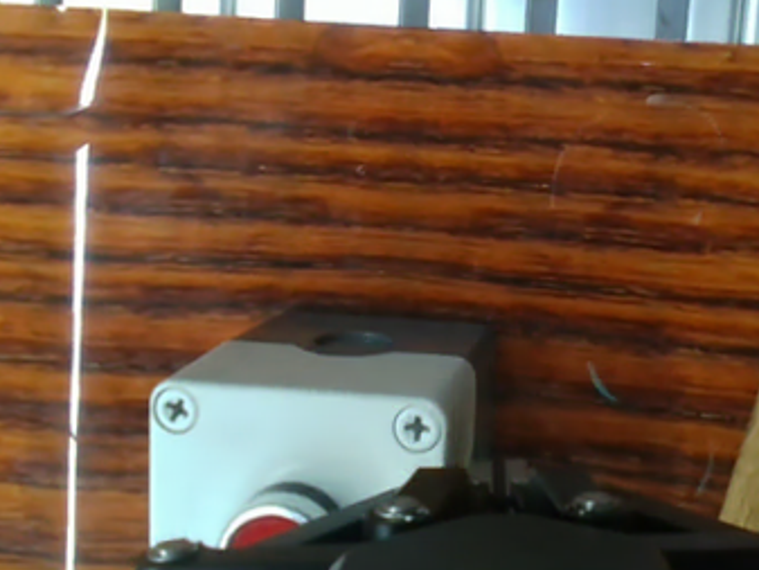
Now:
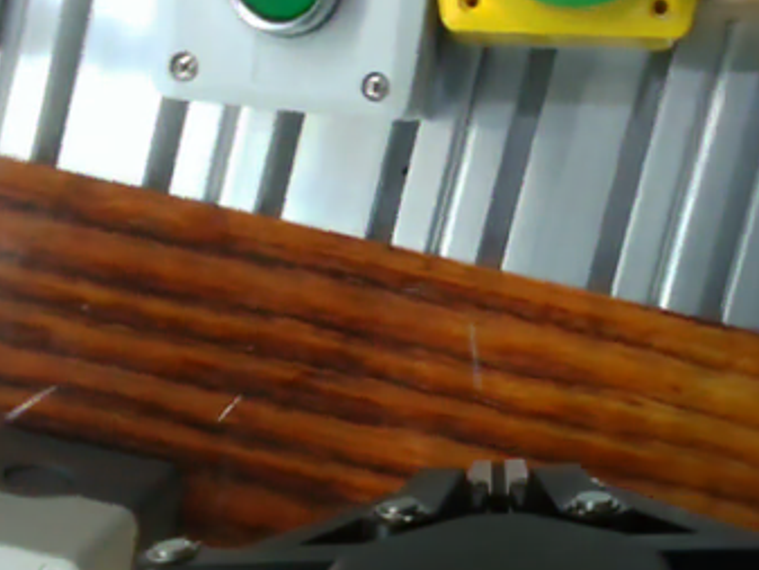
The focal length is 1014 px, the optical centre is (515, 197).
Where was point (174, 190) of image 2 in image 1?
[434, 24]
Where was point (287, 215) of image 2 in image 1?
[562, 29]
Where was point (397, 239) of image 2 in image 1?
[693, 34]
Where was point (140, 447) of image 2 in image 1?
[442, 314]
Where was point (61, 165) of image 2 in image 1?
[309, 18]
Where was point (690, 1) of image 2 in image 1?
out of view
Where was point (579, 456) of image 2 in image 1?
out of view
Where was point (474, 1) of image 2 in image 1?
out of view
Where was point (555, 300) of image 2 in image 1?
out of view
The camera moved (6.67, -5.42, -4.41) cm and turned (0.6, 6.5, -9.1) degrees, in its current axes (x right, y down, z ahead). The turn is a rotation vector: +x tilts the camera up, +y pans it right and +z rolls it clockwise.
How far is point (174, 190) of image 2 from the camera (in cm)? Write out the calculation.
Same point in image 1: (434, 24)
Lens distortion: small
Without the rotation = (434, 24) rotated by (-0.6, -6.5, 9.1) degrees = (346, 13)
Parallax in y = 13 - 190 = -177 px
Pixels from centre = 13 - 197 = -184 px
Depth = (focal length · move down - pixels from centre · move ahead) / parallax = (1014 · (-5.42) - (-184) · (-4.41)) / (-177) = (-5495.88 - 811.44) / (-177) = -6307.32 / (-177) = 35.6 cm
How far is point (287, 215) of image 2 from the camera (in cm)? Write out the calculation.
Same point in image 1: (562, 29)
Lens distortion: small
Without the rotation = (562, 29) rotated by (-0.6, -6.5, 9.1) degrees = (472, 40)
Parallax in x = 472 - 287 = 185 px
Pixels from centre = 472 - 515 = -43 px
Depth = (focal length · move right - pixels from centre · move ahead) / parallax = (1014 · 6.67 - (-43) · (-4.41)) / 185 = (6763.38 - 189.63) / 185 = 6573.75 / 185 = 35.5 cm
